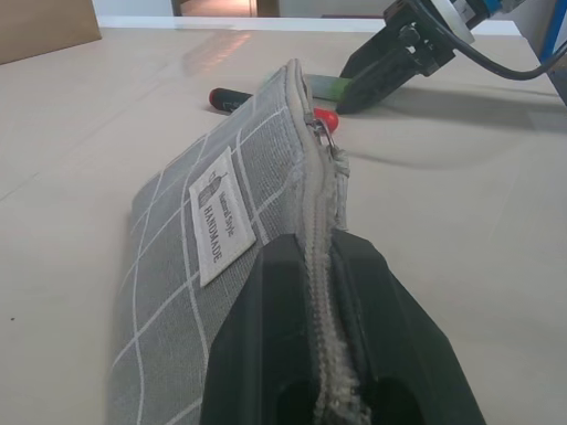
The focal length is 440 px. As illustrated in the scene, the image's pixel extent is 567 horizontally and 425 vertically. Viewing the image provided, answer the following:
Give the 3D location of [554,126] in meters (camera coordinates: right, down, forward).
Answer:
(0.199, -0.063, 0.325)

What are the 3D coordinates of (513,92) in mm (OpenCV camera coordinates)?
(198, -104, 383)

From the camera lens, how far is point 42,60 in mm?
543

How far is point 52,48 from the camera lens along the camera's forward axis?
56.1cm

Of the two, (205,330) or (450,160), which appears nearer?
(205,330)

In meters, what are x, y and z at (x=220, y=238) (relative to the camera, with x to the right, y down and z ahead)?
(-0.019, 0.008, 0.132)

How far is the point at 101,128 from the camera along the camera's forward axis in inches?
14.03

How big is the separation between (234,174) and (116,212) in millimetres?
134

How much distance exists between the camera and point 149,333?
5.52 inches

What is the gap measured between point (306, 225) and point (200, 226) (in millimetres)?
66

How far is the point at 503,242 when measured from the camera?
0.720ft

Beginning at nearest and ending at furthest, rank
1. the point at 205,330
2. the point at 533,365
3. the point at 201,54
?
the point at 205,330 → the point at 533,365 → the point at 201,54

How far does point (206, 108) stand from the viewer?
1.248 feet

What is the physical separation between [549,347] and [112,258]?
198mm

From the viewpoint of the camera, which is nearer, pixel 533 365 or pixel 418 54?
pixel 533 365

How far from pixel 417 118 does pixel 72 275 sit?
266 millimetres

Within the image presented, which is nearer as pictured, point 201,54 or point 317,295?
point 317,295

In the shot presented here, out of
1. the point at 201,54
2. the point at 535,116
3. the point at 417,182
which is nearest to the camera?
the point at 417,182

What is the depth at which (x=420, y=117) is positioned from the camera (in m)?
0.34

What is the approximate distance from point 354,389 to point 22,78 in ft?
1.81

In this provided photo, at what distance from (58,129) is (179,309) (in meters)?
0.29

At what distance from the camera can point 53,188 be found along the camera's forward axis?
27.9 cm

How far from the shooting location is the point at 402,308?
0.07 m
